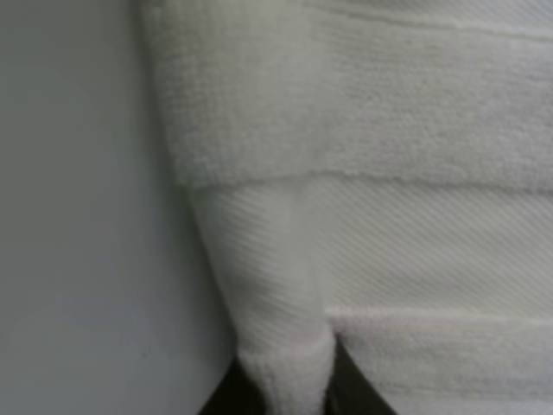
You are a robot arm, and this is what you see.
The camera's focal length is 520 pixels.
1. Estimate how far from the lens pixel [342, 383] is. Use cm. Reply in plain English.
The range from the camera to pixel [342, 383] is 9.2 cm.
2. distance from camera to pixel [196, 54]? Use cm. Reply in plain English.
In this image, the depth of pixel [196, 54] is roughly 8.1 cm.
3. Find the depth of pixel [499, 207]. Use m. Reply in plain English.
The estimated depth of pixel [499, 207] from the camera is 0.095 m.
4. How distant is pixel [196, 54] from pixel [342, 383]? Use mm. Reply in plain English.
The direct distance between pixel [342, 383] and pixel [196, 54] works out to 60 mm.
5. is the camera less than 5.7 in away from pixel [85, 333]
Yes
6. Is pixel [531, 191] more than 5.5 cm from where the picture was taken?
Yes
